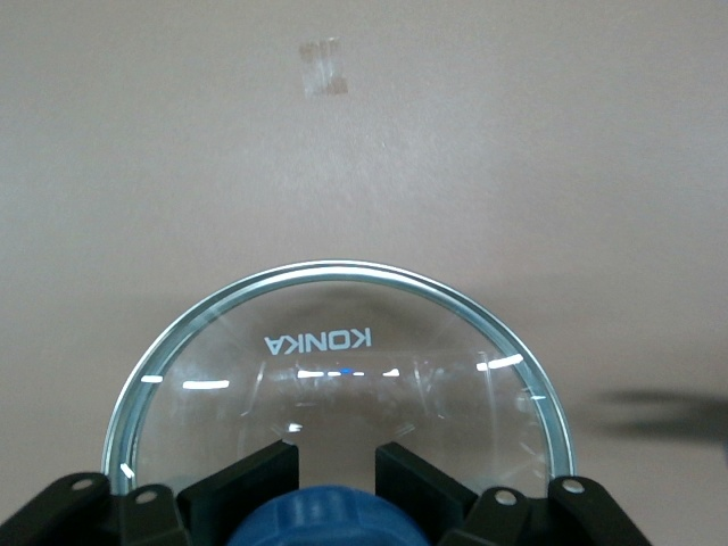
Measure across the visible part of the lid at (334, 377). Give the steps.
Actual size ≈ 16.3 cm
Edges: (130, 377), (546, 379)
Size in pixels = √((546 − 130)² + (379 − 377)²) = 416 px
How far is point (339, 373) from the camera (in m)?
0.203
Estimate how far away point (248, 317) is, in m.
0.194
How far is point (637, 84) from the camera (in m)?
0.237
